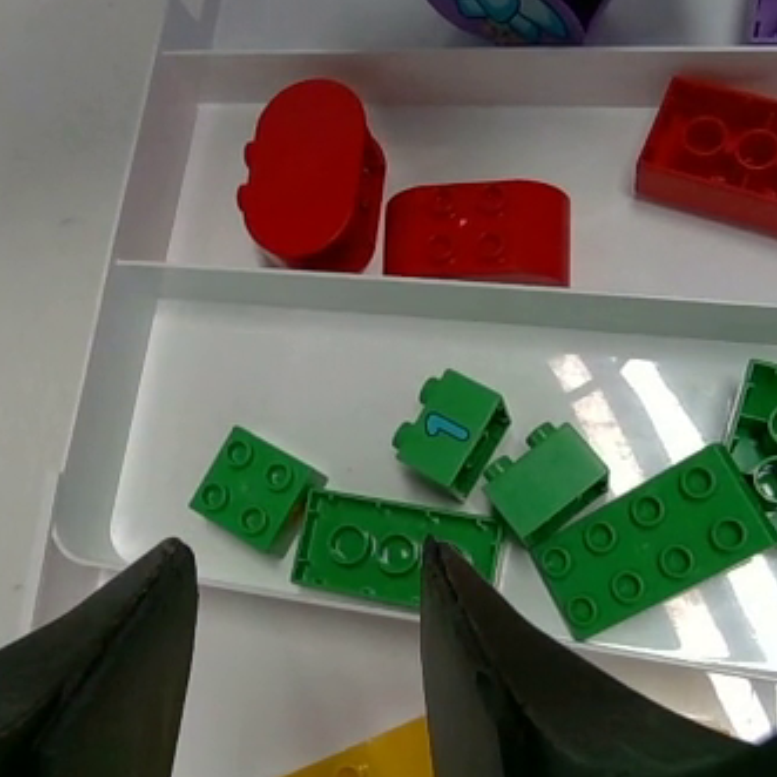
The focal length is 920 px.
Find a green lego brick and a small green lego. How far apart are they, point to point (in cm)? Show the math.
Green lego brick: at (691, 522), depth ≈ 25.2 cm
Small green lego: at (254, 491), depth ≈ 29.8 cm
Offset across the image ≈ 12.4 cm
Depth offset = 29.8 - 25.2 = 4.6 cm
Total distance = √(offset across the image² + depth offset²) = √(12.4² + 4.6²) = 13.2 cm
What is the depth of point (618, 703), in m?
0.08
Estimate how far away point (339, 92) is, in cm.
30.4
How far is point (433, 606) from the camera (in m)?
0.13
